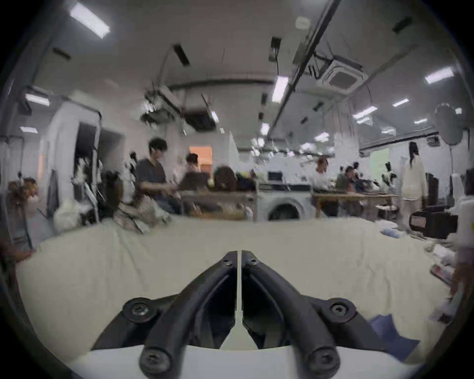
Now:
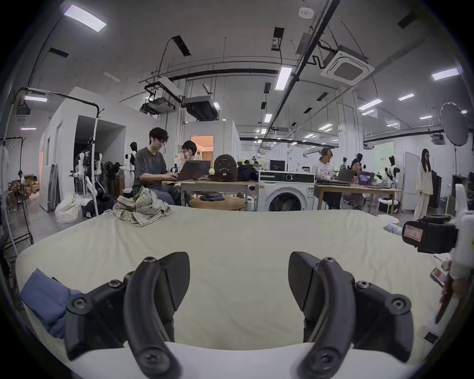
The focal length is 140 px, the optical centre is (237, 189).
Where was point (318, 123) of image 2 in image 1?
[314, 132]
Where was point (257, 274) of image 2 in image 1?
hidden
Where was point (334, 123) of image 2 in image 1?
[330, 132]
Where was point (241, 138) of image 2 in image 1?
[238, 149]
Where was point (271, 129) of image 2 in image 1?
[268, 140]
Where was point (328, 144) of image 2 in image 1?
[324, 154]
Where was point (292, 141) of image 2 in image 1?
[289, 151]
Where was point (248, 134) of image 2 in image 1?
[245, 145]
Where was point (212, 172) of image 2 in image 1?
[211, 184]
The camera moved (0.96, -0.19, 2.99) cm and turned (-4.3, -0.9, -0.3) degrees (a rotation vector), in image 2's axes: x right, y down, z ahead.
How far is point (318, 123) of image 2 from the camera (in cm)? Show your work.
In image 1: (314, 132)
Lens distortion: too large to triangulate
Depth by eye ≈ 670.4 cm
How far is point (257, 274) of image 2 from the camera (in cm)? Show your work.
In image 1: hidden, so can't triangulate
Depth by eye ≈ 34.5 cm
